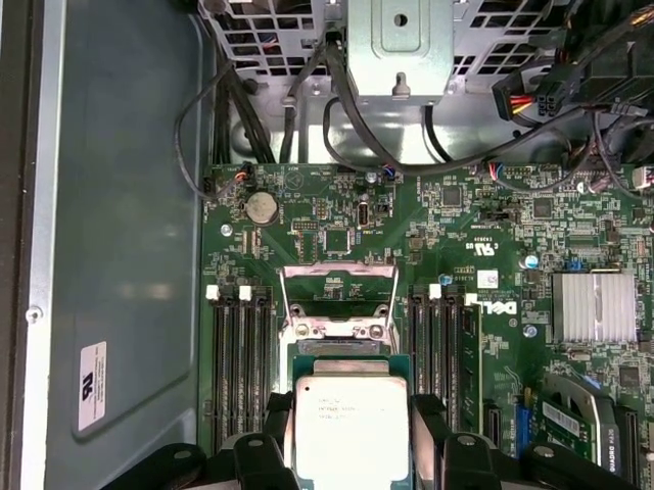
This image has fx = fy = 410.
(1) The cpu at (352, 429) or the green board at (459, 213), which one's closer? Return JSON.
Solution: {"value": "cpu"}
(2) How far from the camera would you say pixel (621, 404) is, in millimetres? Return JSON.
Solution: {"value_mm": 251}
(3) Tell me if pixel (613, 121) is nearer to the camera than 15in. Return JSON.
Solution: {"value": true}
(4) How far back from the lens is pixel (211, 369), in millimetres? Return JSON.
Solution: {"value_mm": 260}
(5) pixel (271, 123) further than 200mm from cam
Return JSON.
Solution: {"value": true}
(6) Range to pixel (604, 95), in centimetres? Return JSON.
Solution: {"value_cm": 20.3}
